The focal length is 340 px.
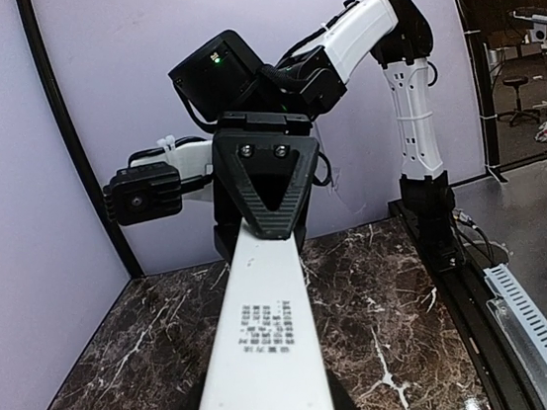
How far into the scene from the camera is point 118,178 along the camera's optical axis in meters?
0.20

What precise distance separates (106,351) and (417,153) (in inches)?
27.29

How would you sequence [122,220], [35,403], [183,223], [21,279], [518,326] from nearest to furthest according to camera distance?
[122,220] → [518,326] → [35,403] → [21,279] → [183,223]

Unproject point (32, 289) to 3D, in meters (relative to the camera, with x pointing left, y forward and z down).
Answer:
(0.494, 0.559, 0.176)

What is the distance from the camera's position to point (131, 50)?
2.292 ft

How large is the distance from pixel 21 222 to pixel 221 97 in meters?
0.59

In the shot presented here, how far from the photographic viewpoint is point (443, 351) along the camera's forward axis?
0.38m

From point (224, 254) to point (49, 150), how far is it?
0.73m

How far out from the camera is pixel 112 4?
65.1cm

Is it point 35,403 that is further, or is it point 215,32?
point 215,32

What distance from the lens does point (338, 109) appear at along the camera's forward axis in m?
0.73

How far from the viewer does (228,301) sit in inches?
4.10

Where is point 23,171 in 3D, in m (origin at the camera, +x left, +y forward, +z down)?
(0.554, 0.609, -0.076)

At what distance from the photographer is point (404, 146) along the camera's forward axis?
1.708ft

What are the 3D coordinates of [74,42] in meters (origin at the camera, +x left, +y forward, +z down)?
(0.501, 0.692, -0.415)

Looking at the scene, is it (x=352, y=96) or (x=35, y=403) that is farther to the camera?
(x=352, y=96)

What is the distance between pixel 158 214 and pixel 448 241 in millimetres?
524

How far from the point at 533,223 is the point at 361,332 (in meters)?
0.41

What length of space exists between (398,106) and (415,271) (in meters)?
0.28

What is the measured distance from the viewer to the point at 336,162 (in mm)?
782

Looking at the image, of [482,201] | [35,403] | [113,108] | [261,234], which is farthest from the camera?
[113,108]

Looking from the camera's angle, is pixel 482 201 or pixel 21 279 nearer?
pixel 21 279

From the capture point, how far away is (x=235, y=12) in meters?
0.65
